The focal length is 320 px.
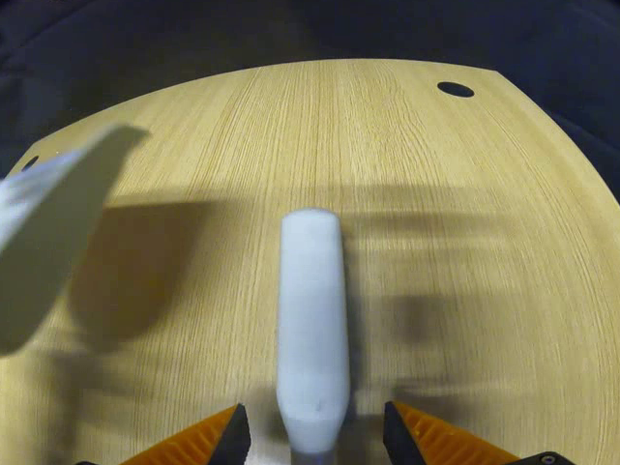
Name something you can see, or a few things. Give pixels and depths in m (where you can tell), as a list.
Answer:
- white broom (313, 331): 0.139 m
- table (506, 263): 0.191 m
- dustpan (14, 243)

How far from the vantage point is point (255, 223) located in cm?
23.4

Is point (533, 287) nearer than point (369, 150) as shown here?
Yes

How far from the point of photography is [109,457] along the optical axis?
0.127 meters

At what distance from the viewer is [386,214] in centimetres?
22.7

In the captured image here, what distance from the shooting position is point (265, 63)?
0.433m

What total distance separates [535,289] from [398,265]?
0.346ft

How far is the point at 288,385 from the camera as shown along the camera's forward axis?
12.4cm

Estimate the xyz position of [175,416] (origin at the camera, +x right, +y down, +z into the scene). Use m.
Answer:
(-0.086, 0.127, 0.149)

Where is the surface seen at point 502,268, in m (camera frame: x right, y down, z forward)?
(0.137, 0.023, 0.189)

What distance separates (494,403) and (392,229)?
0.151m

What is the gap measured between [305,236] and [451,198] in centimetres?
13.4

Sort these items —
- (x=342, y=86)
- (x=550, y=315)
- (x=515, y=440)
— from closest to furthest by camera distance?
(x=515, y=440) < (x=550, y=315) < (x=342, y=86)

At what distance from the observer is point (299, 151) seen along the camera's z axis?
0.928ft

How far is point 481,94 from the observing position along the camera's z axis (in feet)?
1.130

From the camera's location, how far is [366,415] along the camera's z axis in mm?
143

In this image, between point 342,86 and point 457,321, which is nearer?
point 457,321

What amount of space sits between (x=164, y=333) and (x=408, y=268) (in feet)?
0.570
